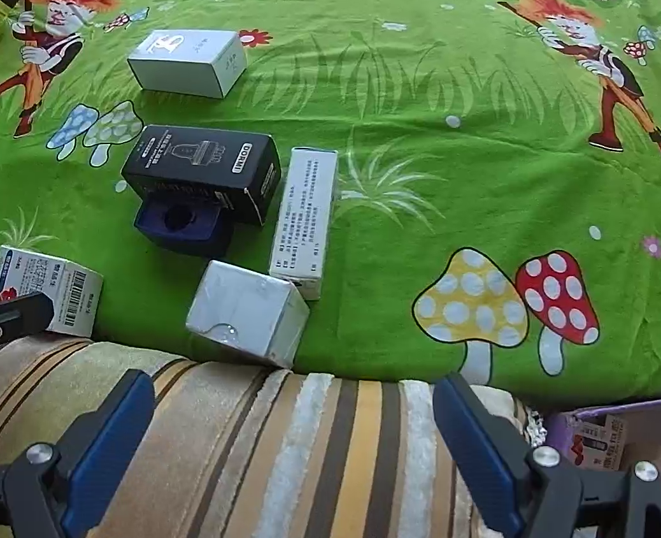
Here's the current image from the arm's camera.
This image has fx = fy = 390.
Pixel <447, 389> appears at a camera distance of 0.11 m.
Pixel <415, 394> appears at a camera distance of 0.16 m.
Pixel <42, 146> appears at a camera distance of 0.26 m.
Pixel <1, 43> appears at a camera distance of 0.27 m.
Pixel <41, 371> appears at a camera distance of 0.14 m.
Pixel <476, 216> appears at a camera distance of 0.22 m.
From the lens, pixel <433, 241> is about 0.21 m away.
The distance of pixel <415, 394> from pixel <433, 241> is about 0.09 m.
